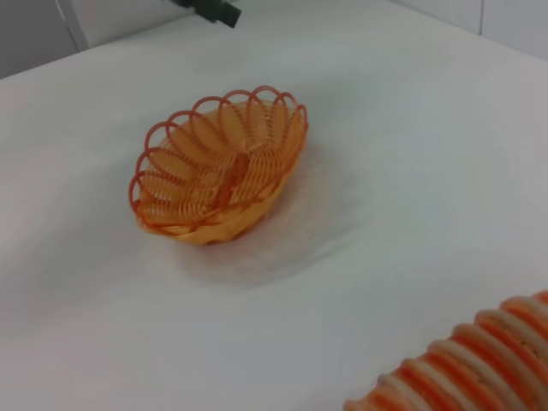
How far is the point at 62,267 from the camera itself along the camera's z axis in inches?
15.78

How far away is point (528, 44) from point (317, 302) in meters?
0.38

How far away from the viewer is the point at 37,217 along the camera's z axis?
463 mm

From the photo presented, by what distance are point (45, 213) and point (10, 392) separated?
18.8 centimetres

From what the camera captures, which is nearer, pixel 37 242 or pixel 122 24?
pixel 37 242

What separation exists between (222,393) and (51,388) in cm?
10.7

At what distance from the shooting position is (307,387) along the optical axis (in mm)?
282

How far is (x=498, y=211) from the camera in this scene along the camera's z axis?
0.36 m

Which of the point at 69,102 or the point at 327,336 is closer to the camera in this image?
the point at 327,336

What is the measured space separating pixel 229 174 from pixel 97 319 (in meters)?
0.16

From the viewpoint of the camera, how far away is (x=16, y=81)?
0.75 metres

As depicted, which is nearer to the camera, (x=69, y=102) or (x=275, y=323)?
(x=275, y=323)

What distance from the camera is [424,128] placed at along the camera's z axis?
1.508 ft

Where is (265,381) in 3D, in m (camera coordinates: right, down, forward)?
(-0.008, 0.097, 0.290)

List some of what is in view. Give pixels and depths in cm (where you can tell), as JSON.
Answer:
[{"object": "basket", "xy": [218, 175], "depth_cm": 44.3}, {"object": "bread", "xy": [467, 368]}]

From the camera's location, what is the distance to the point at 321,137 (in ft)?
1.57

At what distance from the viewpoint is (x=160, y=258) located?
388 mm

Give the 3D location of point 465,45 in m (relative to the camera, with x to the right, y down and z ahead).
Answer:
(0.203, -0.176, 0.572)
